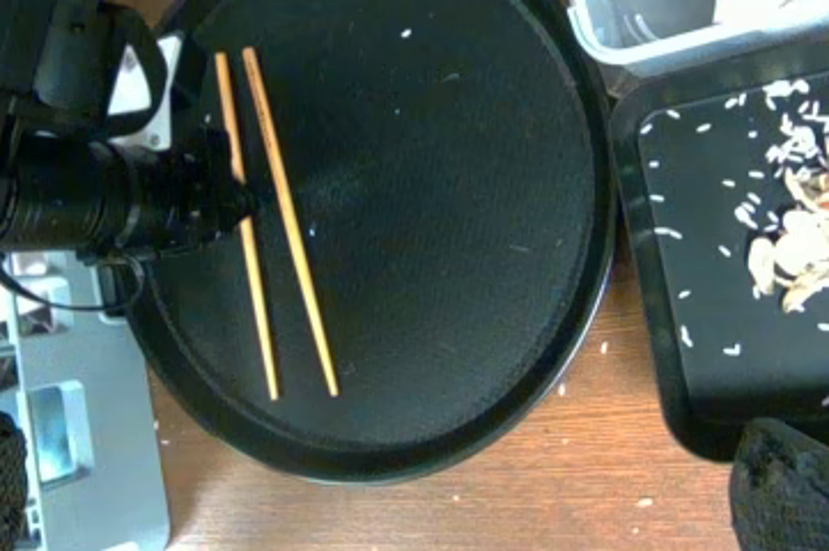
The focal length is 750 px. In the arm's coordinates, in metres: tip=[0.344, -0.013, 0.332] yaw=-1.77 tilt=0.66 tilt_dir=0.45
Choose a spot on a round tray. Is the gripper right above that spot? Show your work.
Round tray: pixel (430, 76)
Spot straight below the gripper: (640, 298)
Error right in the image ≈ -0.121 m
Error up in the image ≈ 0.131 m
Image right, in the arm's axes = (cos(yaw), sin(yaw)) = (cos(-1.77), sin(-1.77)) = (-0.198, -0.980)
Image up, in the arm's axes = (-sin(yaw), cos(yaw)) = (0.980, -0.198)
Move = error right · image right + error up · image up = -0.121 · (-0.198, -0.980) + 0.131 · (0.980, -0.198) = (0.152, 0.093) m
New position = tip + move = (0.344, -0.013) + (0.152, 0.093) = (0.496, 0.080) m
Length of the move = √(0.152² + 0.093²) = 0.178 m
Lined up (within 0.02 m)? 0.178 ≥ 0.02, so no
